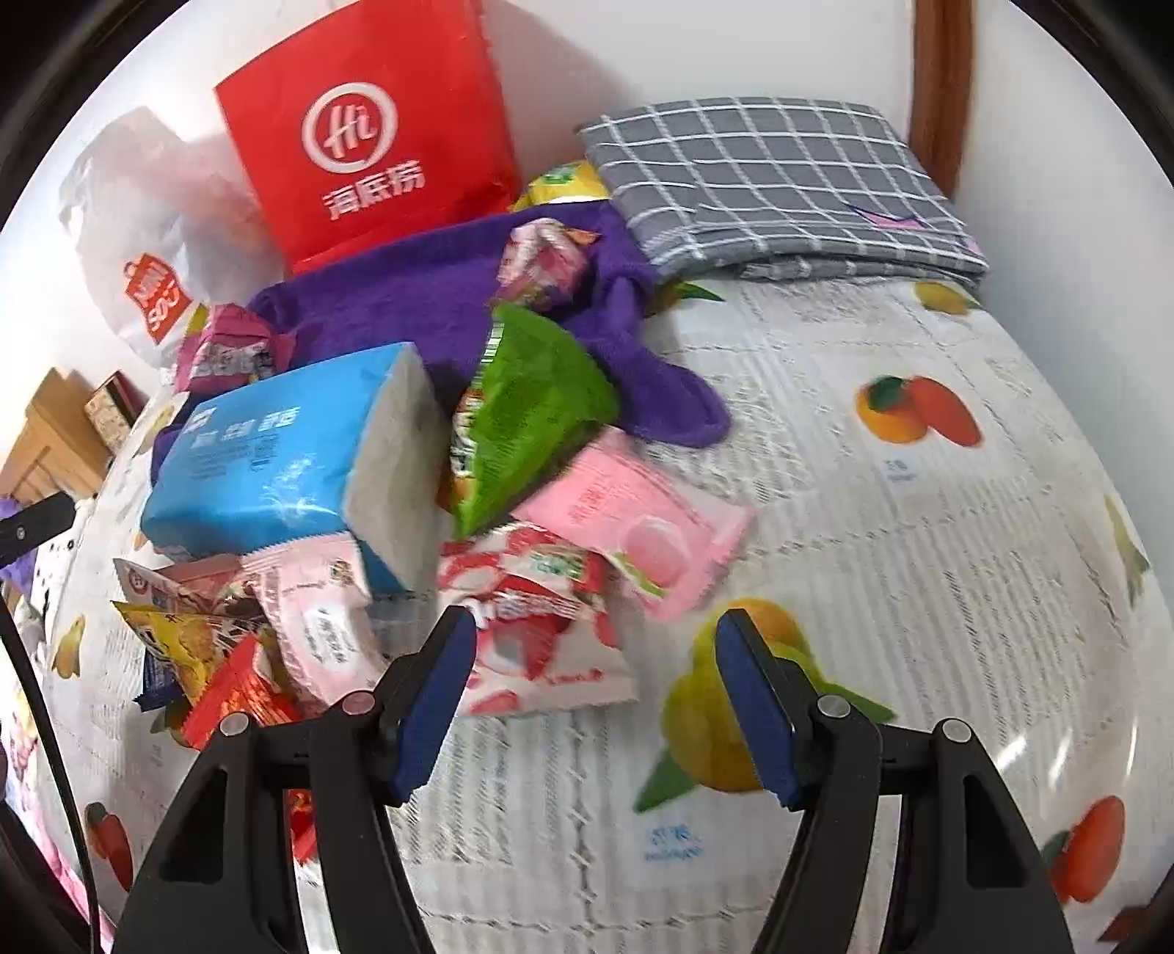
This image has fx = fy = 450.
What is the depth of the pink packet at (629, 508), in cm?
15.8
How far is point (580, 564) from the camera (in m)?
0.150
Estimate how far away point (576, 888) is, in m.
0.096
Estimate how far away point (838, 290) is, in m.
0.257
